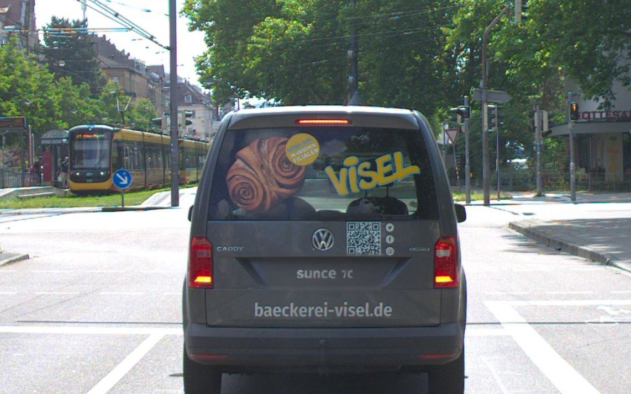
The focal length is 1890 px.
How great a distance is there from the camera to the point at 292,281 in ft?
35.1

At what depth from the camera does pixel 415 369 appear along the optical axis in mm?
11194

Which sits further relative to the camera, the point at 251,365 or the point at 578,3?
the point at 578,3

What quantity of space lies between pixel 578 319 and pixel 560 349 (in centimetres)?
267

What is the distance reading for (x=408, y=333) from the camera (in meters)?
11.0

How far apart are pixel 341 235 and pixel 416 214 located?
468 mm

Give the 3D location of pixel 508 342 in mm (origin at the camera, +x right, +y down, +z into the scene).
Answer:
(1592, 1197, 15615)

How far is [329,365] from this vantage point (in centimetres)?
1092

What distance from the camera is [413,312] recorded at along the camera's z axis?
10991mm

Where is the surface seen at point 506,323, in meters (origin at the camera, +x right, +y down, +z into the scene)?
(1.76, 1.15, 17.35)

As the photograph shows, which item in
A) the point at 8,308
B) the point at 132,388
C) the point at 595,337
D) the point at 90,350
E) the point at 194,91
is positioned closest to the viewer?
the point at 132,388

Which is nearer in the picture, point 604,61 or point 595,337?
point 595,337

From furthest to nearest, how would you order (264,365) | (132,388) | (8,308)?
(8,308), (132,388), (264,365)

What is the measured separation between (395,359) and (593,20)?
2631 inches

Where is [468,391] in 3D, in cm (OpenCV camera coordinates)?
(94, 119, 1159)

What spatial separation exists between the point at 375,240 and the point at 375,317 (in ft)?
1.46

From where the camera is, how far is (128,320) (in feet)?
57.3

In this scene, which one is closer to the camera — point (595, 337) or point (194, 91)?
point (595, 337)

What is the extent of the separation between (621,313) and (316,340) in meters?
8.06

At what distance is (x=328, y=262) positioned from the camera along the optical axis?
11.0m

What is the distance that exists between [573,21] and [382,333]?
221ft

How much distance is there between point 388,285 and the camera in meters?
11.0

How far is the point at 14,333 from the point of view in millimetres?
16087
